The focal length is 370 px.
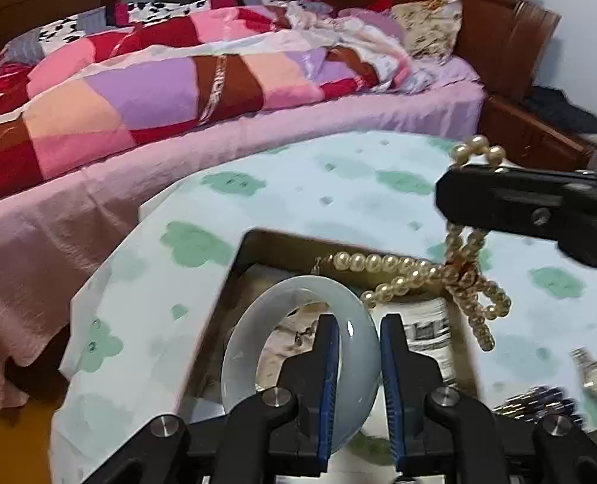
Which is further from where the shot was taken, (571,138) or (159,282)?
(571,138)

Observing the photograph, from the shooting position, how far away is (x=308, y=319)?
25.2 cm

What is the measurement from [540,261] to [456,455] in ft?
1.111

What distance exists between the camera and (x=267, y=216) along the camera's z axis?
337 millimetres

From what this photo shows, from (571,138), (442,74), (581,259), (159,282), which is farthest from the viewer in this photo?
(442,74)

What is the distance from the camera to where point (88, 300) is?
0.278 m

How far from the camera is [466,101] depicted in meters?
1.292

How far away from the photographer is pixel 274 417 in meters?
0.075

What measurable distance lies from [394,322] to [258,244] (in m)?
0.168

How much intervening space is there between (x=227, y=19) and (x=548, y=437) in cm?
131.3

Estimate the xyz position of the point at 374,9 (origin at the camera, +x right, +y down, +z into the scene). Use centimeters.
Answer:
(35.0, -119.5, 158.6)

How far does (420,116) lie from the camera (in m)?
1.153

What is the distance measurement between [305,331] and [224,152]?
63.3 cm

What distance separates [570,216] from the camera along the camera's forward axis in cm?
7.2

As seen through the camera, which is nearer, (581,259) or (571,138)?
(581,259)

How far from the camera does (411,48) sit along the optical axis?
138.4cm

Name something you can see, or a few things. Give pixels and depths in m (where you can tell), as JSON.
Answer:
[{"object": "pale jade bangle", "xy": [240, 357]}, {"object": "open metal tin", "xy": [246, 258]}, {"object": "cloud-print tablecloth", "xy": [562, 285], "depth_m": 0.294}, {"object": "pearl necklace", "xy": [413, 274]}]

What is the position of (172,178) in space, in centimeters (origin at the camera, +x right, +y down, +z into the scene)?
(-26.6, -12.8, 73.1)
